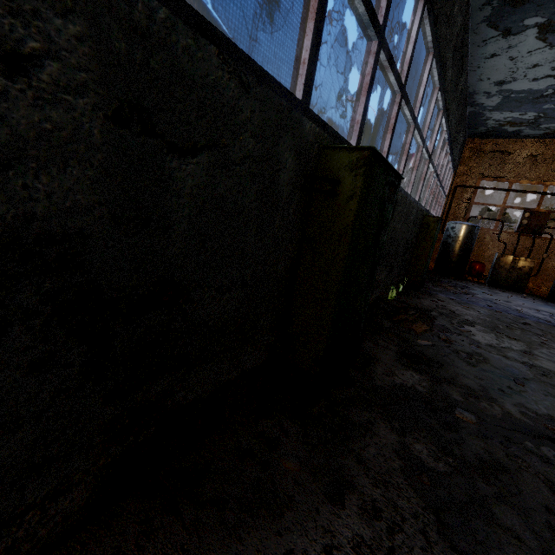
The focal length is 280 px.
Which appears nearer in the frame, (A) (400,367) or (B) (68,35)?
(B) (68,35)

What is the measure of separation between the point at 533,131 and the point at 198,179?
16527mm

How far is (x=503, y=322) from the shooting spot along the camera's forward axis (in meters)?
7.36

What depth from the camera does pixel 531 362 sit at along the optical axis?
16.4 ft

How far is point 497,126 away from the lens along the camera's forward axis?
12.1 m

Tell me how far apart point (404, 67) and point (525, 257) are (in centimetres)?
1336

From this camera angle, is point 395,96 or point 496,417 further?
point 395,96

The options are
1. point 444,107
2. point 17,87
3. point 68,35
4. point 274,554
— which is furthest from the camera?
point 444,107

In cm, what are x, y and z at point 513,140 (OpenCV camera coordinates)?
(1117, -650, 1312)

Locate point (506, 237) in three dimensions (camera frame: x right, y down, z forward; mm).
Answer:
(11245, -1984, 13656)

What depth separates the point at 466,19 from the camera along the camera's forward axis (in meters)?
6.20

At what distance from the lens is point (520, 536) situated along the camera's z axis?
191 cm

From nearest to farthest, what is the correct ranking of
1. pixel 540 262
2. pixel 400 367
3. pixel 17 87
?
1. pixel 17 87
2. pixel 400 367
3. pixel 540 262

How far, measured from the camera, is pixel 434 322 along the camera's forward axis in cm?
625

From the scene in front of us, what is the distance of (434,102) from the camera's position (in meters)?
6.01

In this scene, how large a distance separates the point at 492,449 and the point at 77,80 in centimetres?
403

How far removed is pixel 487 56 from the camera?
25.4 feet

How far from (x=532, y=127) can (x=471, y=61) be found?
245 inches

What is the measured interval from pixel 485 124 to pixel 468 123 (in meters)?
0.63

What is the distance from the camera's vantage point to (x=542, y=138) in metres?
12.5

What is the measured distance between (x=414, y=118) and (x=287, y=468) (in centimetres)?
569

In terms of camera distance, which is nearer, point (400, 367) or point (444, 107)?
point (400, 367)

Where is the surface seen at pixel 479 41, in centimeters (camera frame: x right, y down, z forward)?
(525, -612, 719)
